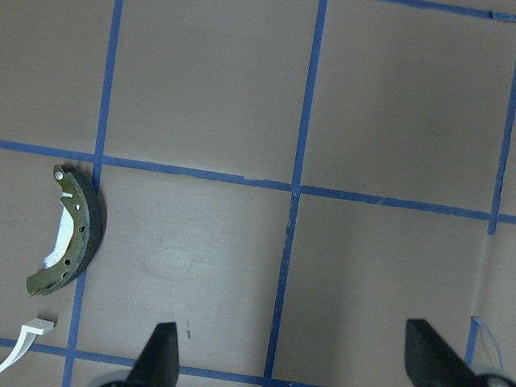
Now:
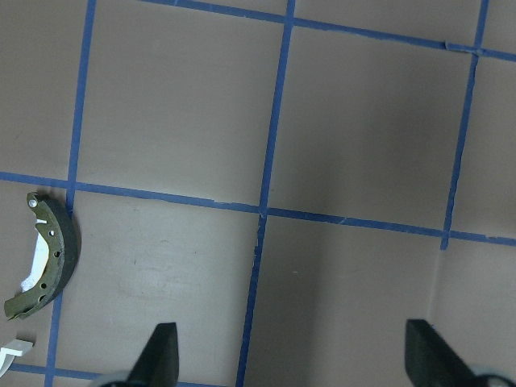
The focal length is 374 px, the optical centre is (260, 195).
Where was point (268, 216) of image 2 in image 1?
[301, 194]
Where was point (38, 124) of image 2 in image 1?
[67, 96]
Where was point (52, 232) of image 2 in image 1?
[77, 206]
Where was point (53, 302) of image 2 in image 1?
[76, 280]
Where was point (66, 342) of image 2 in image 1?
[88, 322]
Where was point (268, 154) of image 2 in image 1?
[301, 129]
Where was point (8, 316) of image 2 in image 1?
[30, 292]
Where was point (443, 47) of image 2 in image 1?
[490, 16]
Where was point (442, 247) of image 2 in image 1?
[489, 232]
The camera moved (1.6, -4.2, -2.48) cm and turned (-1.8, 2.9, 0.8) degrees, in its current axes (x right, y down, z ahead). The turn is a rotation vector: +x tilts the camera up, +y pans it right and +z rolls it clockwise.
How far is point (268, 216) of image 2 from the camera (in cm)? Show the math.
In image 1: (301, 194)
Lens distortion: small
Corrected for the turn = (301, 194) rotated by (1.8, -2.9, -0.8) degrees = (282, 182)
Parallax in y = 182 - 216 = -34 px
Pixels from centre = 182 - 195 = -13 px
Depth = (focal length * move down - pixels from centre * move ahead) / parallax = (374 * (-4.2) - (-13) * (-2.48)) / (-34) = (-1570.8 - 32.24) / (-34) = -1603.04 / (-34) = 47.1 cm
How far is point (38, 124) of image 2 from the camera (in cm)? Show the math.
In image 1: (67, 96)
Lens distortion: small
Corrected for the turn = (67, 96) rotated by (1.8, -2.9, -0.8) degrees = (39, 83)
Parallax in y = 83 - 124 = -41 px
Pixels from centre = 83 - 195 = -112 px
Depth = (focal length * move down - pixels from centre * move ahead) / parallax = (374 * (-4.2) - (-112) * (-2.48)) / (-41) = (-1570.8 - 277.76) / (-41) = -1848.56 / (-41) = 45.1 cm
